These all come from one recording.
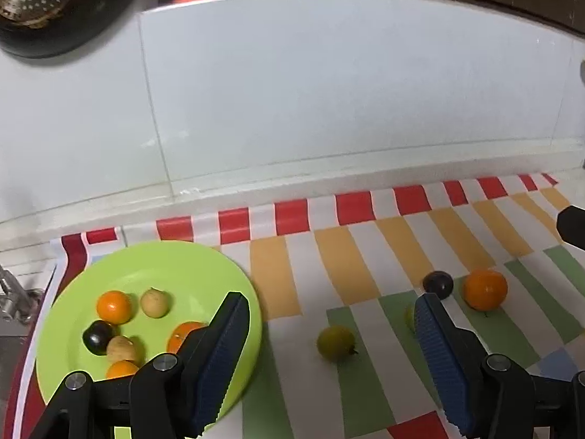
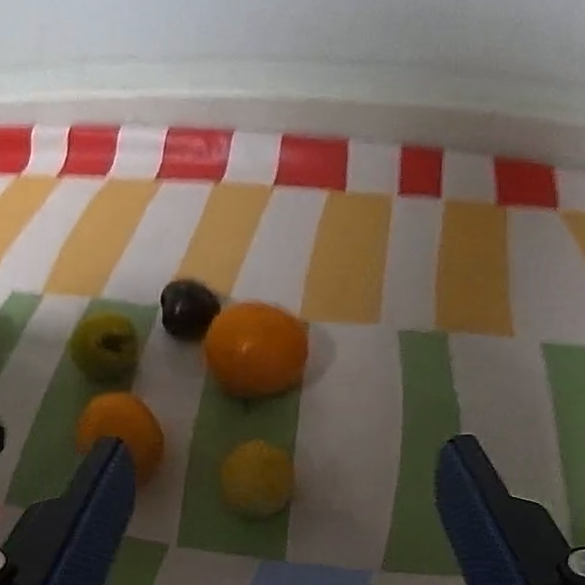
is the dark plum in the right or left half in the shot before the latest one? right
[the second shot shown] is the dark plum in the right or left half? left
